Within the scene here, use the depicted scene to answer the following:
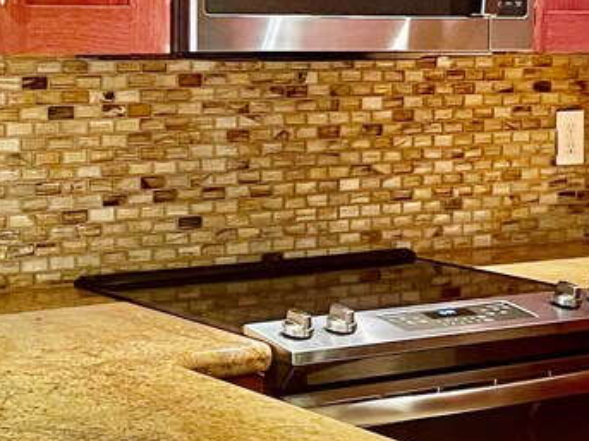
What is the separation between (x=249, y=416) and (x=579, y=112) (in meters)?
1.72

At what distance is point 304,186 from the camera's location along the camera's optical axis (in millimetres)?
2905

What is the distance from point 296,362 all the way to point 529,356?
18.3 inches

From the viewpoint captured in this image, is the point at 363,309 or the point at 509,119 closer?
the point at 363,309

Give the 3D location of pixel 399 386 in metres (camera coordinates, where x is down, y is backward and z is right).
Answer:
(0.25, -2.29, 0.16)

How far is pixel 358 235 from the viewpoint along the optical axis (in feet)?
9.82

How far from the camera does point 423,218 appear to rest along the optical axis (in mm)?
3088

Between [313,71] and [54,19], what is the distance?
778 millimetres

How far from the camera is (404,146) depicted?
9.97 ft

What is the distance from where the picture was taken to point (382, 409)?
7.42 feet

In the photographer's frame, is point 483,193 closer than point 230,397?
No

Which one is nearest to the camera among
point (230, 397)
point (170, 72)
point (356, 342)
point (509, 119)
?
point (230, 397)

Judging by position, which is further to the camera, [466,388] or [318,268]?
[318,268]

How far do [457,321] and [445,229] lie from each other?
75 cm

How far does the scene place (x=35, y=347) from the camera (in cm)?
213

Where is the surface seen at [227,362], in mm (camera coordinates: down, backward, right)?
(205, -2133, -96)

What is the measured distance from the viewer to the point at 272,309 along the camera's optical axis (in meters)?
2.44

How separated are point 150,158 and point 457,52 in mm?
587

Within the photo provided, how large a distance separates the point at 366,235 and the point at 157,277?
0.51 metres

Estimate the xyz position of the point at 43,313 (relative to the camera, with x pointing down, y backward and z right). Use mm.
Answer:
(151, -2389, -407)

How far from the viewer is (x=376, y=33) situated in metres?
2.51

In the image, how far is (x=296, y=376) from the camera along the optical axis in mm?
2200

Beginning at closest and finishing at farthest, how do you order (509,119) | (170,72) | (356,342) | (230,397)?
(230,397) → (356,342) → (170,72) → (509,119)
